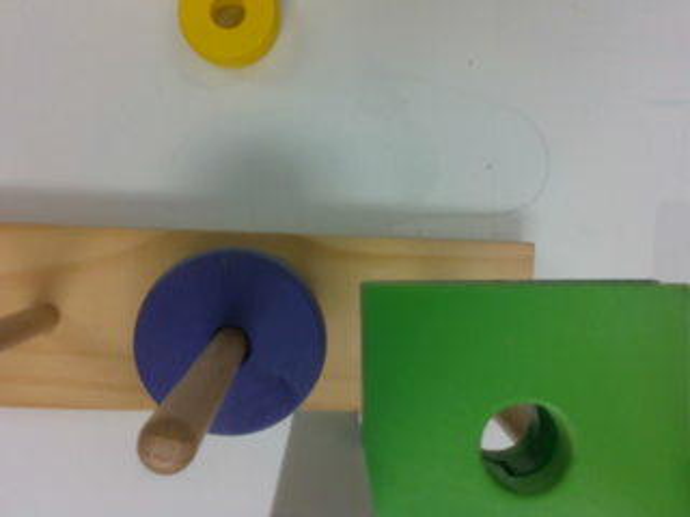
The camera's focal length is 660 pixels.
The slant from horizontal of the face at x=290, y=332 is 8 degrees.
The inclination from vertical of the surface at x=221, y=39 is 87 degrees.
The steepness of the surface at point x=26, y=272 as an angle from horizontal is 1 degree.
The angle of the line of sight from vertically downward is 4 degrees.
